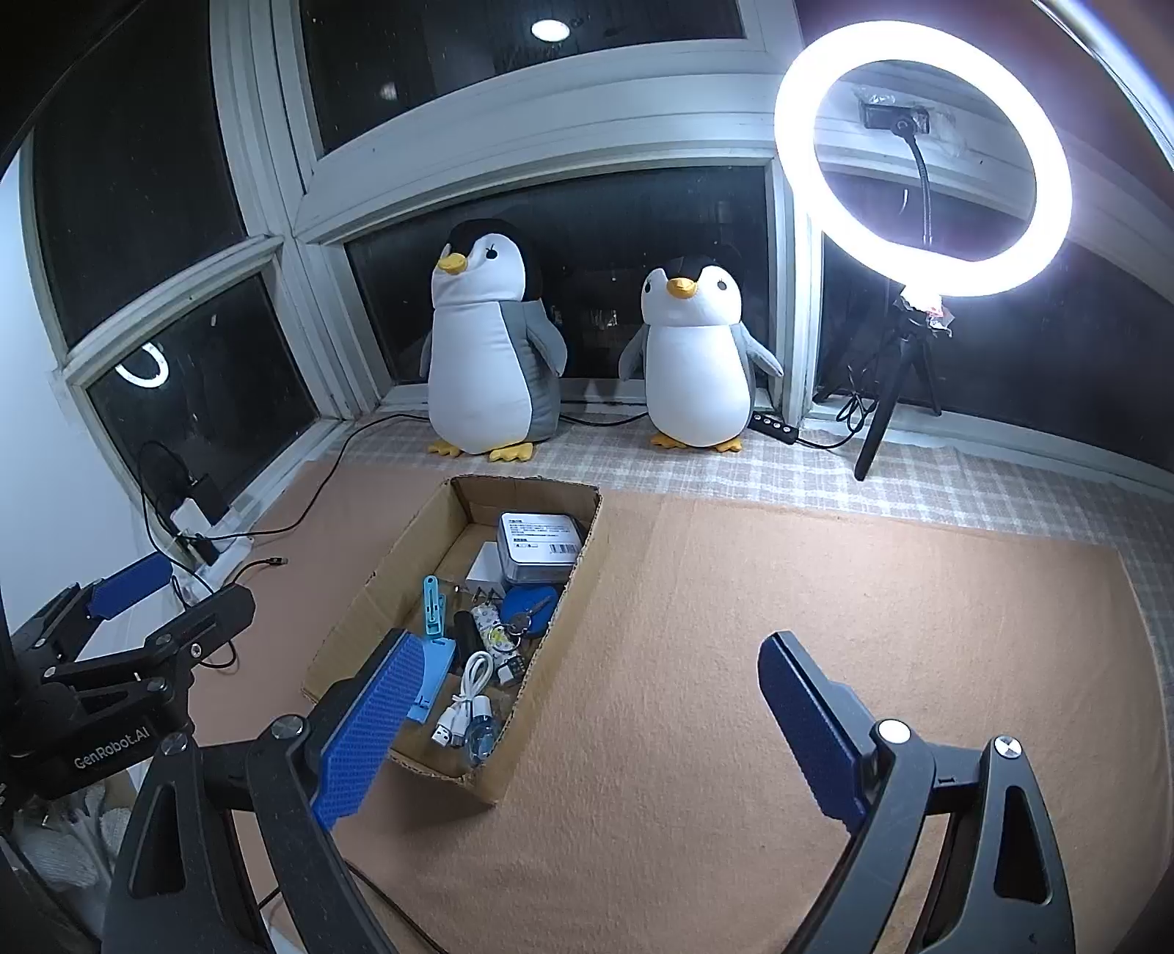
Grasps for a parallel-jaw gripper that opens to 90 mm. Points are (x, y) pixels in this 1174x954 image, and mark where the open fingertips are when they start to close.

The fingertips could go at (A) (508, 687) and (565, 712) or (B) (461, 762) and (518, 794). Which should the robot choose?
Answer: A

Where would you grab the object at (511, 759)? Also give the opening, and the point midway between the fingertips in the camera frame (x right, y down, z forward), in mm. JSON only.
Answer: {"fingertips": [[517, 655], [585, 674]], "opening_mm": 53, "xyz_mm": [-27, 107, 301]}

